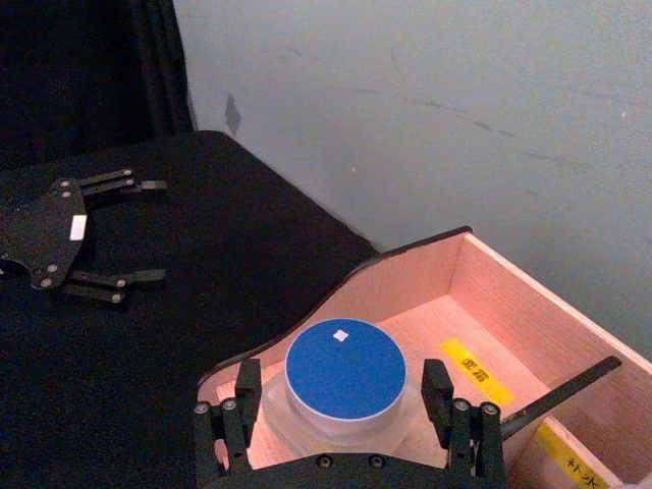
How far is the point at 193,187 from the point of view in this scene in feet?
1.946

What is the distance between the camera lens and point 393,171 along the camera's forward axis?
409 mm

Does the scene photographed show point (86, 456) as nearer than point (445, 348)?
No

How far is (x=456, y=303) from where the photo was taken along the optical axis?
283 millimetres

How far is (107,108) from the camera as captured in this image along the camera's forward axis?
783 millimetres

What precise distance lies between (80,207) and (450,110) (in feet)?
0.942

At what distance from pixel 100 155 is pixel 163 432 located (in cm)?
55.7

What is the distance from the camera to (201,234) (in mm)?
497

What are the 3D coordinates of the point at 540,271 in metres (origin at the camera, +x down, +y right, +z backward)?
(0.021, 0.167, -0.307)

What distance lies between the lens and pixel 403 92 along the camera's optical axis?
359 millimetres

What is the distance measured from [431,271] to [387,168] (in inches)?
6.98

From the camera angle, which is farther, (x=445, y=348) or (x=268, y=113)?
(x=268, y=113)

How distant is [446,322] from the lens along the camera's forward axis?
0.885 feet

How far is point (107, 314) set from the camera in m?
0.387

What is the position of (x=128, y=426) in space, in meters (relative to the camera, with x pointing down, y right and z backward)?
(0.136, -0.145, -0.297)

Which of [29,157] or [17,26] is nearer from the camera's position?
[17,26]

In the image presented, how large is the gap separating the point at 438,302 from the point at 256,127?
47.2 cm

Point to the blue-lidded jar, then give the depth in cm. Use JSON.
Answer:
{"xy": [345, 376], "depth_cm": 15.0}
